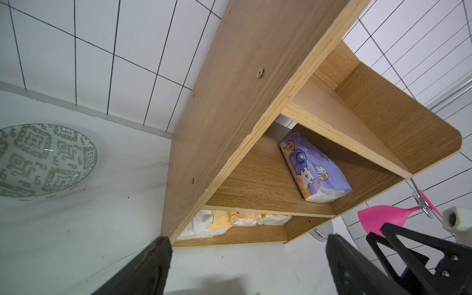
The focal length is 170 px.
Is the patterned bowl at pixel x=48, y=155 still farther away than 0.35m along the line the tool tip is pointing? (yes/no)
No.
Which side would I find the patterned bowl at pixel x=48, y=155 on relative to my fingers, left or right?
Hmm, left.
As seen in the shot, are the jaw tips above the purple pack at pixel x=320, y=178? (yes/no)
No.
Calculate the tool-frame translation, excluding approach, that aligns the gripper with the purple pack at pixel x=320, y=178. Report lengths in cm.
The sideways and vertical offset from the gripper's axis to the purple pack at pixel x=320, y=178 is 14.2cm right and 9.8cm down.
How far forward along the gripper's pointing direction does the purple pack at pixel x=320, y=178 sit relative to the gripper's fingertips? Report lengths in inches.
That'd be 7.4in.
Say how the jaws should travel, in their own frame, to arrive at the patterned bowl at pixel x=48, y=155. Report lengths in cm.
The gripper should go 31.6cm left, 4.2cm down and 17.2cm forward.
